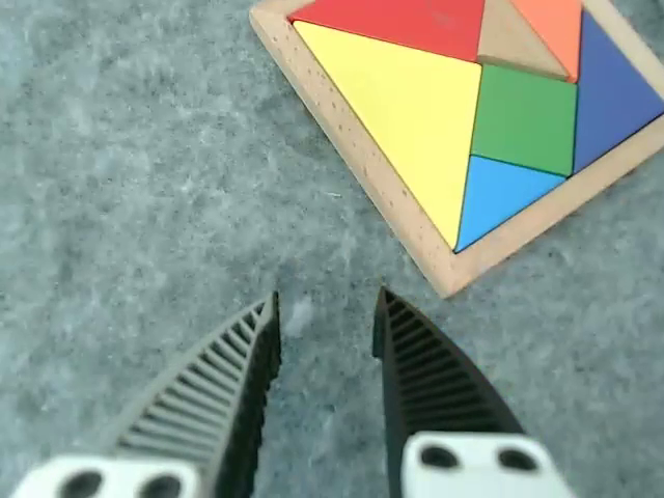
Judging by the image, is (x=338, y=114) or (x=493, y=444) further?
(x=338, y=114)

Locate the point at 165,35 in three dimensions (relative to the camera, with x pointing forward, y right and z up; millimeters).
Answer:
(158, -52, 70)

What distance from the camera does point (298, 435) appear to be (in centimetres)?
14.6

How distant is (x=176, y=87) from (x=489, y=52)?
11.0cm

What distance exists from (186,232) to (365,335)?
0.219 feet

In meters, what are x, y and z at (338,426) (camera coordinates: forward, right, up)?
(0.148, 0.005, -0.057)

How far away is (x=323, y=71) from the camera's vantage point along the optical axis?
0.162m

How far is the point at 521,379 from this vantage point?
15.4 cm

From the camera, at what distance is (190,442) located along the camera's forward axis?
0.079 m

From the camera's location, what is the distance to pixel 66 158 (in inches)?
5.97

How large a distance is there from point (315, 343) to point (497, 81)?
112 mm

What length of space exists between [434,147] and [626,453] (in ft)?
0.391

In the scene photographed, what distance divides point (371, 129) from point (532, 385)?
0.328 ft

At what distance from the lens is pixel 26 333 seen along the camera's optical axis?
0.144m

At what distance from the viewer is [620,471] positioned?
15.3 centimetres

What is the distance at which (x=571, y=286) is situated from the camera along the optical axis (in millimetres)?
159

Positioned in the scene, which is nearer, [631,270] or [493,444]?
[493,444]

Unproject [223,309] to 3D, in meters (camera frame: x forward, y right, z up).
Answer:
(0.150, -0.031, -0.021)

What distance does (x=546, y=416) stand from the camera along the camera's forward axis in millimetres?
153

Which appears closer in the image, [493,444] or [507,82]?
[493,444]

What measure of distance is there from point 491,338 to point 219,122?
0.115 metres
